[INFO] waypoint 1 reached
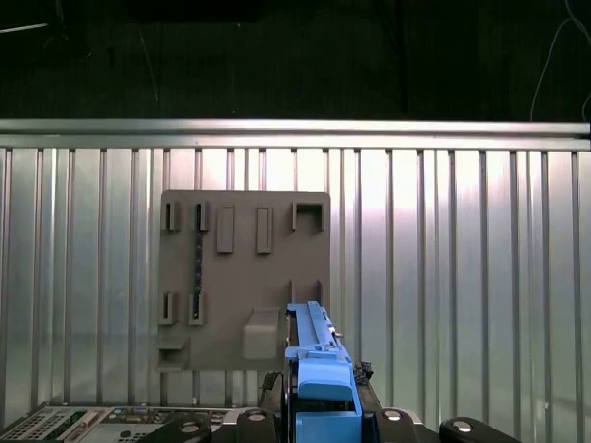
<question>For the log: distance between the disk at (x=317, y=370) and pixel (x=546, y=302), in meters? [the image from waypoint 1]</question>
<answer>Somewhere around 0.46 metres.</answer>
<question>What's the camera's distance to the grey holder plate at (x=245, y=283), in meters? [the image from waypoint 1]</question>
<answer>Close to 0.46 metres.</answer>
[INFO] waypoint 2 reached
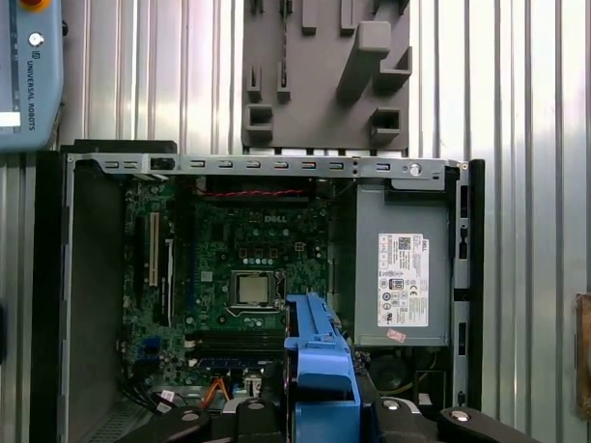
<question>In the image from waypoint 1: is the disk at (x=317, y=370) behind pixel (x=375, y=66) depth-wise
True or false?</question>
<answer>False.</answer>
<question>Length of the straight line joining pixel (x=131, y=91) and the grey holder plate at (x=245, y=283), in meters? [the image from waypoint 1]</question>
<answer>About 1.10 metres, straight-line.</answer>
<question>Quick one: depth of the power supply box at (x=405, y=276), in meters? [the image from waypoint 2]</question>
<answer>Somewhere near 0.32 metres.</answer>
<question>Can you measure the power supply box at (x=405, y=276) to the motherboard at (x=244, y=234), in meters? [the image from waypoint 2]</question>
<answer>Looks like 0.21 metres.</answer>
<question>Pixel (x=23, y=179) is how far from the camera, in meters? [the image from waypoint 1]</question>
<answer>It's roughly 0.47 metres from the lens.</answer>
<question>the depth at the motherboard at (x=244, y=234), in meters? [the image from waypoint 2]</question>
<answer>Estimated at 0.45 metres.</answer>
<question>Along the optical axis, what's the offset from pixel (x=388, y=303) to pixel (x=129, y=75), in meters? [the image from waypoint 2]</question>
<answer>Pixel (x=129, y=75) is 0.16 metres farther back.</answer>
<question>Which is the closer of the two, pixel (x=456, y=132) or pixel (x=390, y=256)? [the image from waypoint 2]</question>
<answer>Pixel (x=390, y=256) is the nearer one.</answer>
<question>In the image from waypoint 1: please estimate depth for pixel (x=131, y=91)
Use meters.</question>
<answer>Around 1.29 metres.</answer>
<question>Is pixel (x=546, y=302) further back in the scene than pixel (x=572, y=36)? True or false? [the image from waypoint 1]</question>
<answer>False.</answer>
